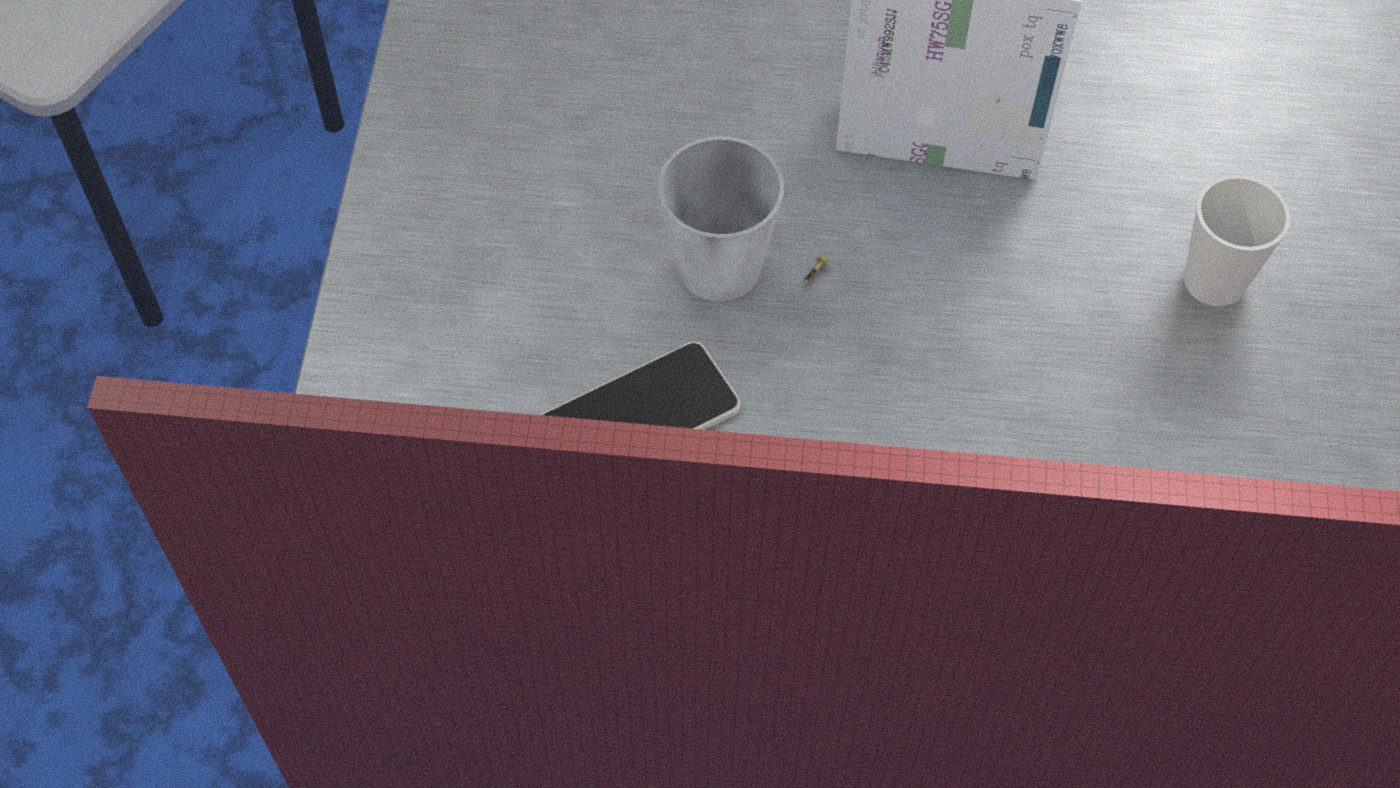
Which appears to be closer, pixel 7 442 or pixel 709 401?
pixel 709 401

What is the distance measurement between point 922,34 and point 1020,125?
0.391 feet

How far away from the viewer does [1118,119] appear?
1544mm

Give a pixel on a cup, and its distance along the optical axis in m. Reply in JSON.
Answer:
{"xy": [1237, 223], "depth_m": 1.440}

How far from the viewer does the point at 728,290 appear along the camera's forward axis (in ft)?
4.714

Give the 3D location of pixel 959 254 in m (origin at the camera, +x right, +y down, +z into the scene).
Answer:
(0.199, -0.107, 1.476)

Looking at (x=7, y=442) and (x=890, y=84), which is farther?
(x=7, y=442)

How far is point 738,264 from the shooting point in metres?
1.401

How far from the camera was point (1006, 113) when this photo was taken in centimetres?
145.1

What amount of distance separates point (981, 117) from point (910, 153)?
0.243 feet

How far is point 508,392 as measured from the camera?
1410mm

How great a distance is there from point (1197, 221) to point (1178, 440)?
0.522ft

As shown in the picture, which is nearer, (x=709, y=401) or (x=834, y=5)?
(x=709, y=401)

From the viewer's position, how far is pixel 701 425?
1.388m

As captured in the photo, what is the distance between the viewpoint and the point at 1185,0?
1610 mm

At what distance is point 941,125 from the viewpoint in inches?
58.13

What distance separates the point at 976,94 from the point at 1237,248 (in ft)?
0.735

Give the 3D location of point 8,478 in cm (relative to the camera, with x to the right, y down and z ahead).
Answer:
(-85.4, 10.4, 237.4)
